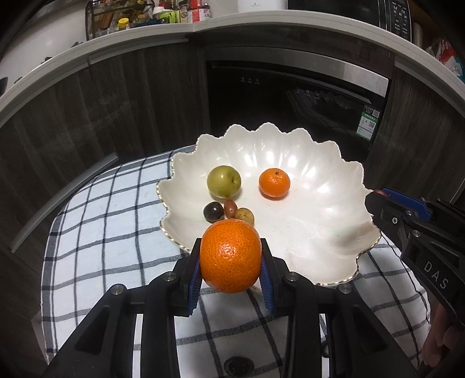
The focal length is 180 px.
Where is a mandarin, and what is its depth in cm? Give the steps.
Location: (231, 244)
Edges: (199, 256), (261, 256)
Span in pixels = 261 - 199 = 62 px
Physical span ≈ 3.4 cm
Depth = focal length * physical span / span in pixels = 180 * 3.4 / 62 = 9.9 cm
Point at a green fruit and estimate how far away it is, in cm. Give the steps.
Location: (223, 180)
Edges: (207, 181), (241, 181)
Span in pixels = 241 - 207 = 34 px
Physical span ≈ 4.8 cm
Depth = focal length * physical span / span in pixels = 180 * 4.8 / 34 = 25.4 cm
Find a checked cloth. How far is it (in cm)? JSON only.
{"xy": [105, 239], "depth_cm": 22.3}
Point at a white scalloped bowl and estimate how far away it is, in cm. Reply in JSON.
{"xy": [320, 227], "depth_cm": 22.2}
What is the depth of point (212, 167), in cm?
28.7
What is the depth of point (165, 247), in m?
0.221
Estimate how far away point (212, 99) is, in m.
0.624
